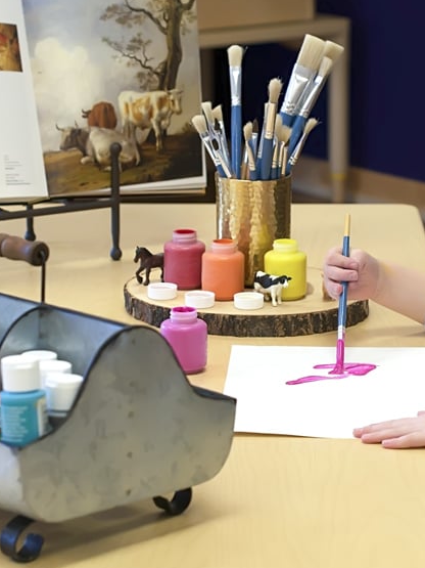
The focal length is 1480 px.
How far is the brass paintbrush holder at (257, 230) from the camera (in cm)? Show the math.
Edge pixels: (250, 180), (250, 285)
Actual size ~ 11.4 cm
Apparent size = 285 - 180 = 105 px
Depth = focal length * actual size / apparent size = 1480 * 11.4 / 105 = 160.7 cm
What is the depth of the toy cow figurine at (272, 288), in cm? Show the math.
Edge pixels: (253, 279), (290, 279)
Actual size ~ 3.9 cm
Apparent size = 290 - 253 = 37 px
Depth = focal length * actual size / apparent size = 1480 * 3.9 / 37 = 156.0 cm
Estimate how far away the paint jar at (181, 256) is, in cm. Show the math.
Edge pixels: (186, 228), (180, 290)
Actual size ~ 6.6 cm
Apparent size = sqrt((186 - 180)**2 + (290 - 228)**2) = 62 px
Depth = focal length * actual size / apparent size = 1480 * 6.6 / 62 = 157.5 cm
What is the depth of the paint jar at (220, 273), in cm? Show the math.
Edge pixels: (222, 238), (222, 301)
Actual size ~ 6.5 cm
Apparent size = 301 - 238 = 63 px
Depth = focal length * actual size / apparent size = 1480 * 6.5 / 63 = 152.7 cm
